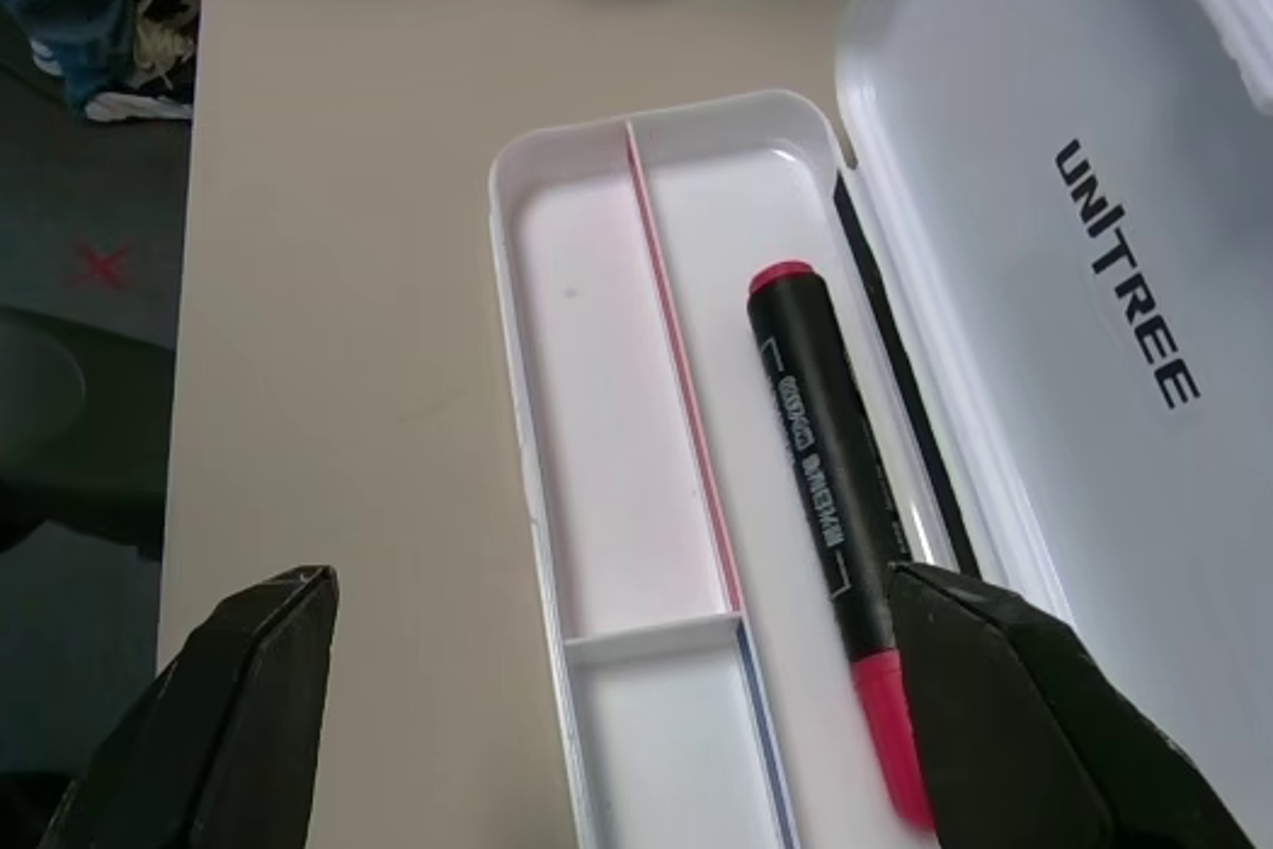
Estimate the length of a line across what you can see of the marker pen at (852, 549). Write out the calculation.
Actual size ≈ 1.6 cm
Endpoints: (820, 559), (899, 536)
Size in pixels = √((899 - 820)² + (559 - 536)²) = 82 px
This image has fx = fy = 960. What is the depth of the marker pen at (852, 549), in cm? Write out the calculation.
Depth = focal length · actual size / size in pixels = 960 · 1.6 / 82 = 18.7 cm
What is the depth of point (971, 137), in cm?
19.7
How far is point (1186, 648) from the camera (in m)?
0.15
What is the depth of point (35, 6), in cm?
109.5
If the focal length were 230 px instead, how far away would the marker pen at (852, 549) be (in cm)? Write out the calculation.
Depth = focal length · actual size / size in pixels = 230 · 1.6 / 82 = 4.5 cm
